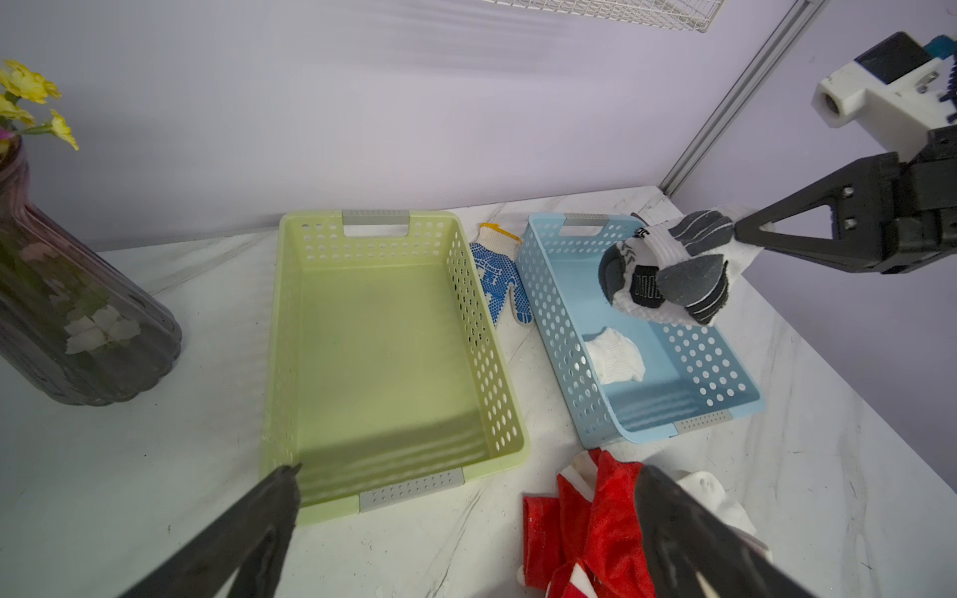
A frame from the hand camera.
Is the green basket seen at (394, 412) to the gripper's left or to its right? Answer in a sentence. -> For alignment with the green basket seen at (394, 412), the direction of travel is left.
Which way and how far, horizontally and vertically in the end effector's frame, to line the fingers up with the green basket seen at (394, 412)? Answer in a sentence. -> The alignment correction needed for the green basket seen at (394, 412) in the tool frame is 8.2 centimeters to the left and 17.9 centimeters down.
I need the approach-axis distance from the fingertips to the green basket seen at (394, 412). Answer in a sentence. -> The green basket seen at (394, 412) lies ahead of the gripper tips, along the gripper axis, by 20.5 centimeters.
